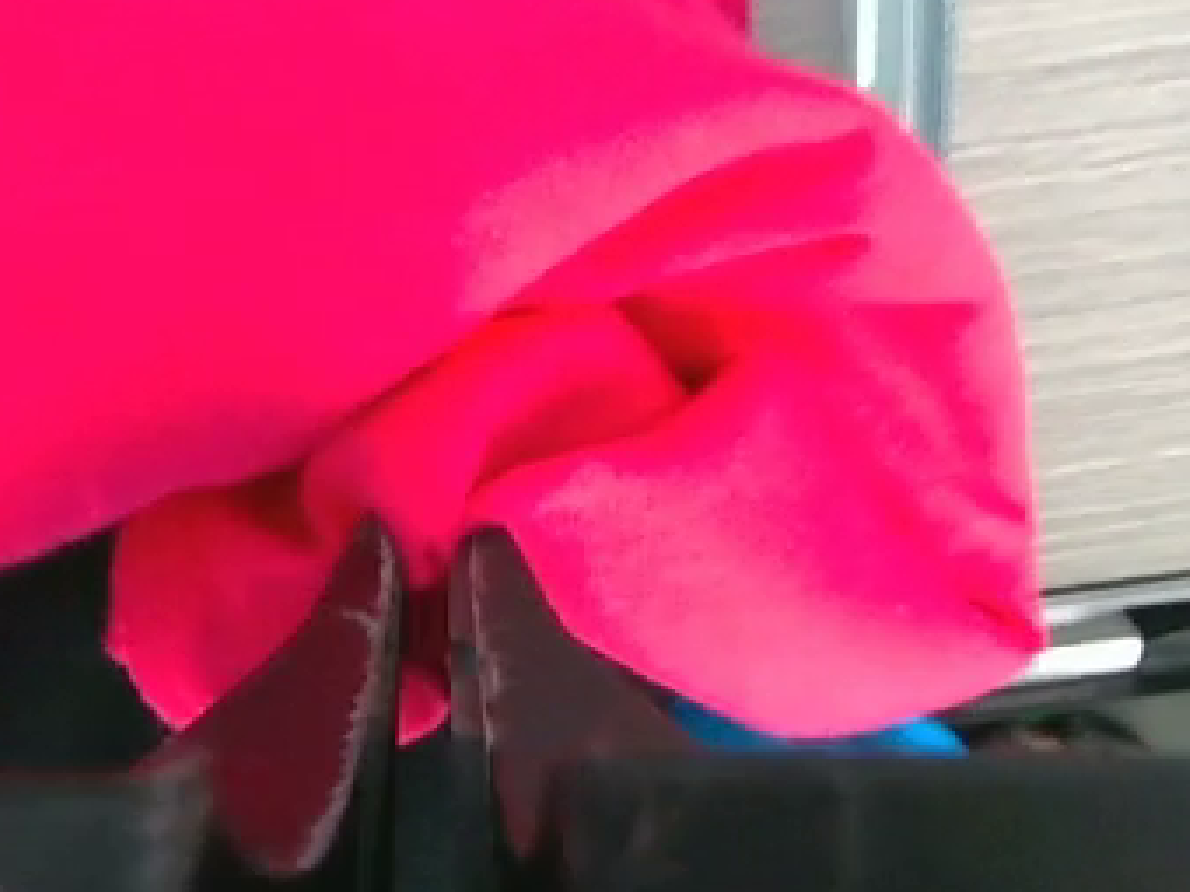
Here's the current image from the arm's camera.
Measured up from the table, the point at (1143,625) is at 0.0 cm.
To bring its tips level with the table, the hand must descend 13.3 cm.
